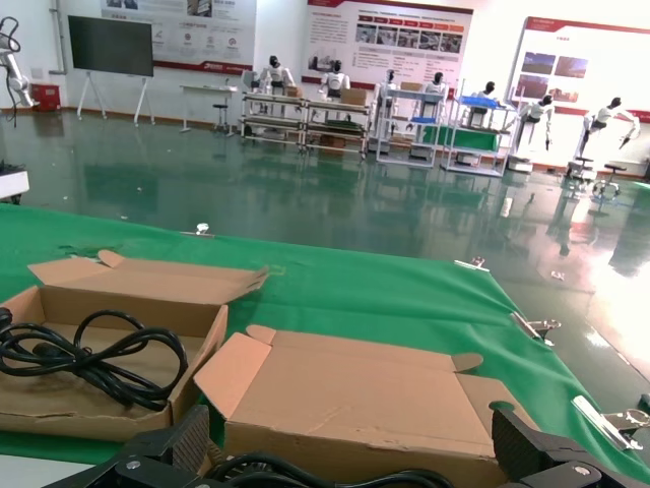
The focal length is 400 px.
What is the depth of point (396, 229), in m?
3.762
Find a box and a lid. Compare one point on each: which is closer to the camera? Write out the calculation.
Box: pixel (177, 297), depth ≈ 52.5 cm
Lid: pixel (160, 280), depth ≈ 63.5 cm
Depths: 52.5 < 63.5
Answer: box
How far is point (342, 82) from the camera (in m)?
6.526
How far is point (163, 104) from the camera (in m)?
6.798
